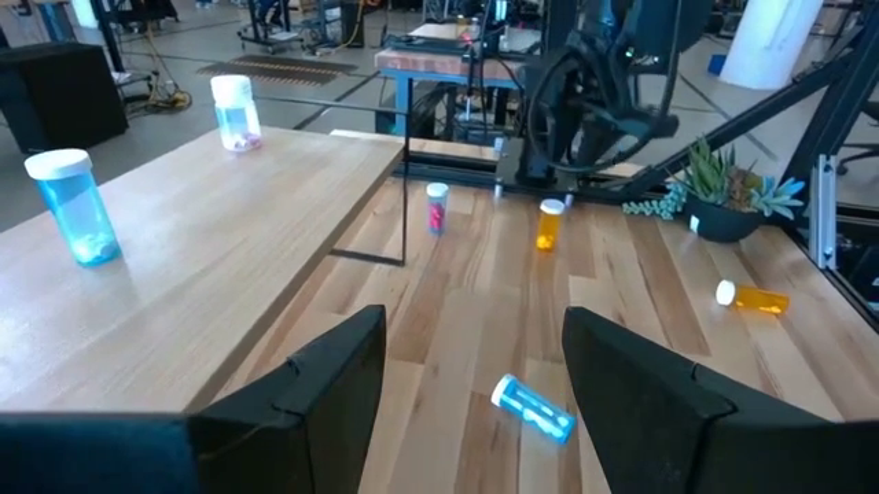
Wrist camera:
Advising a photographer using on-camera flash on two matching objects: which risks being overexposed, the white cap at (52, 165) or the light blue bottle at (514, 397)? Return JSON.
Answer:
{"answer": "the white cap"}
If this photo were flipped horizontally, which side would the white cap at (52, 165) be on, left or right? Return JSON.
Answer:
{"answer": "right"}
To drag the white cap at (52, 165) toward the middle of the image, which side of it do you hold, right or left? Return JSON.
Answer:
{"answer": "right"}
